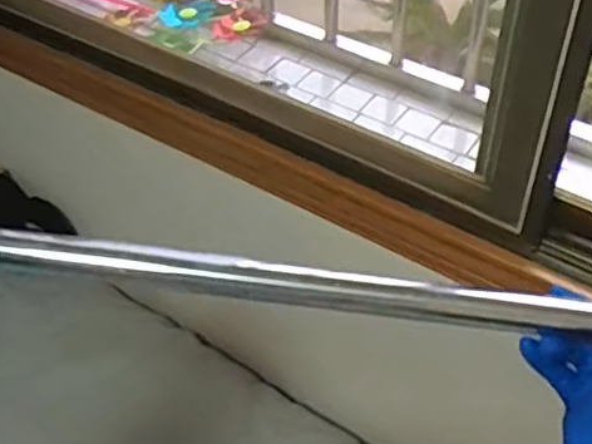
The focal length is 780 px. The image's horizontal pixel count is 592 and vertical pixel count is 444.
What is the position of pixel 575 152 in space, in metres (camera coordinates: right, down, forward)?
(0.397, -0.098, 1.075)

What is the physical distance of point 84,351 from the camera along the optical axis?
4.866 feet

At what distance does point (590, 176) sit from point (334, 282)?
69.8 cm

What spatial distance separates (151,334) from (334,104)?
0.59 m

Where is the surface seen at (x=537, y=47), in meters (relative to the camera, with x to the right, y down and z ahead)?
(0.245, -0.177, 0.760)

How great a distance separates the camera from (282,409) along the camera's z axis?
141.4 cm

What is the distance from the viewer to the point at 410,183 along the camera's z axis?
103.0 centimetres

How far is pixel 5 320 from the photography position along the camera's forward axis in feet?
4.96

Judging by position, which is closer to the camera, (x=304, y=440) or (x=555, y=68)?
(x=555, y=68)

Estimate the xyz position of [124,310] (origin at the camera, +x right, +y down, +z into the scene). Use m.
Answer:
(-0.320, 0.162, 1.528)

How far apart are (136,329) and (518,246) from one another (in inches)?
31.77

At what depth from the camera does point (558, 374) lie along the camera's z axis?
486 mm

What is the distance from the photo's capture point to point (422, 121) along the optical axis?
1169mm

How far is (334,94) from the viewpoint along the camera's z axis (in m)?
1.24

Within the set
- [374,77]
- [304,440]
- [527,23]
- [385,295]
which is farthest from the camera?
[304,440]

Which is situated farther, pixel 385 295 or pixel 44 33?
pixel 44 33

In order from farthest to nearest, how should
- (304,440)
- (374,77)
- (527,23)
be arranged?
1. (304,440)
2. (374,77)
3. (527,23)

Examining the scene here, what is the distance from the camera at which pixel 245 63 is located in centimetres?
126.8

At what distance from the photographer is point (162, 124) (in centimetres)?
123.9

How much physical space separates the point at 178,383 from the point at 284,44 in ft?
2.06

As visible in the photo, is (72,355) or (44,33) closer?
(44,33)

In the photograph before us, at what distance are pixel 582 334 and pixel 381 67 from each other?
32.10 inches

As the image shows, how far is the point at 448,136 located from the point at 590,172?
8.66 inches
